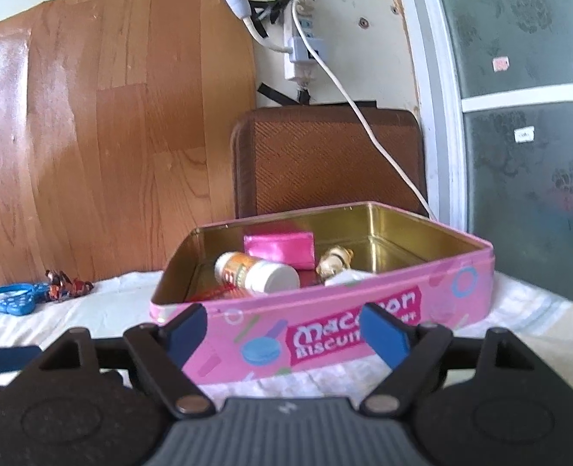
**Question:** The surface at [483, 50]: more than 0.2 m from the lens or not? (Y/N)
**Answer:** Y

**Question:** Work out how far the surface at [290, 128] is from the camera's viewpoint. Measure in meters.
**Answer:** 0.512 m

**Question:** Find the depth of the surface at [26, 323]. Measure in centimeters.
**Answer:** 31.4 cm

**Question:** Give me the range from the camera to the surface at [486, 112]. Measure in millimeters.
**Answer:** 436 mm

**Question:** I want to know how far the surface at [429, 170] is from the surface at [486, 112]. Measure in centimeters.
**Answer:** 18.9 cm

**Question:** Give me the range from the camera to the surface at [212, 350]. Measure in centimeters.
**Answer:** 21.6 cm

